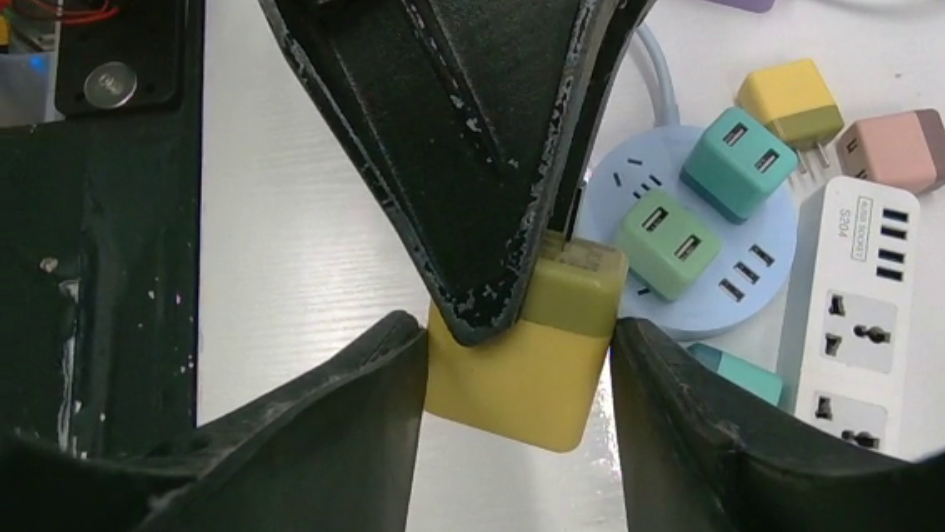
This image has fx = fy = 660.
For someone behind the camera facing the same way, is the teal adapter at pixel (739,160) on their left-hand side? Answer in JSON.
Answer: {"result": "no"}
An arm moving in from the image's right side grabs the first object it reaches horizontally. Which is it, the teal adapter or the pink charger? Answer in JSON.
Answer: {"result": "the pink charger"}
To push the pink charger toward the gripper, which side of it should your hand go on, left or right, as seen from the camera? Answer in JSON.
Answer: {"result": "right"}
